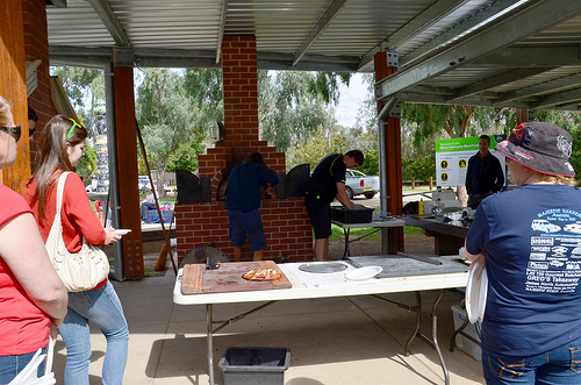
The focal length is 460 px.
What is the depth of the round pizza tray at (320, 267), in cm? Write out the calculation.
Edges: (298, 267), (348, 267)
True span ≈ 37.0 cm
Span in pixels = 348 - 298 = 50 px
Depth = focal length × true span / span in pixels = 460 × 37.0 / 50 = 340.4 cm
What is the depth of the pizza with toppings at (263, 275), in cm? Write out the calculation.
Edges: (241, 276), (280, 274)
True span ≈ 26.1 cm
Span in pixels = √((280 - 241)² + (276 - 274)²) = 39 px
Depth = focal length × true span / span in pixels = 460 × 26.1 / 39 = 307.8 cm
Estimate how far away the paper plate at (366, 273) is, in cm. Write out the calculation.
Edges: (345, 277), (382, 269)
True span ≈ 25.8 cm
Span in pixels = √((382 - 345)² + (277 - 269)²) = 38 px
Depth = focal length × true span / span in pixels = 460 × 25.8 / 38 = 312.3 cm
